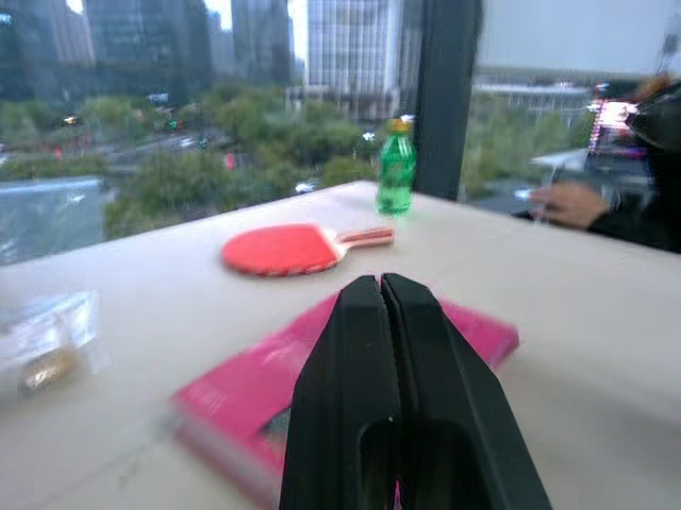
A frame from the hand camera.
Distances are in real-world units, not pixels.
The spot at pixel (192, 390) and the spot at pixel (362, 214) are 488 mm apart.
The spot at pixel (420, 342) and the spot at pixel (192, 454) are 237 mm apart.
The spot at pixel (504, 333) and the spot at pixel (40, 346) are 362 mm apart.
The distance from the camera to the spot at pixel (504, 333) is 333 mm.
